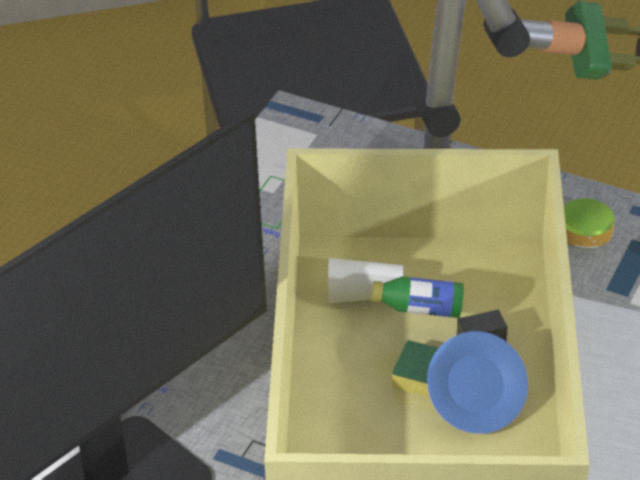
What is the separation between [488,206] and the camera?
8.788 ft

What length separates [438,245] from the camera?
2.713 m

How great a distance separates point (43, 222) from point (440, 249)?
1.556 metres

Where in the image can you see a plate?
(477, 382)

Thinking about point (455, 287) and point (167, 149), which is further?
point (167, 149)

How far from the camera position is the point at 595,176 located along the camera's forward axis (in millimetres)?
4103

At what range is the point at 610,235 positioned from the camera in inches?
106.48

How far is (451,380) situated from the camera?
8.032 ft

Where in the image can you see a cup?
(357,278)

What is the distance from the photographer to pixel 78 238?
81.02 inches

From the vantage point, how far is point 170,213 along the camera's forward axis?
216.2 centimetres

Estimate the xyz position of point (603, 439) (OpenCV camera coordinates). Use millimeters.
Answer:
(389, 273, 2427)

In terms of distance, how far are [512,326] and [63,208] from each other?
5.671ft

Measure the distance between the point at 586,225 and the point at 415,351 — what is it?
37.3 centimetres

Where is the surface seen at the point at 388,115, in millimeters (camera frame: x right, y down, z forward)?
(138, -251, 3567)

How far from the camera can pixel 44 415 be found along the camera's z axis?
217.5cm

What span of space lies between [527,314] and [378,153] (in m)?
0.323

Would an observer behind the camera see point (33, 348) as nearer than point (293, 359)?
Yes
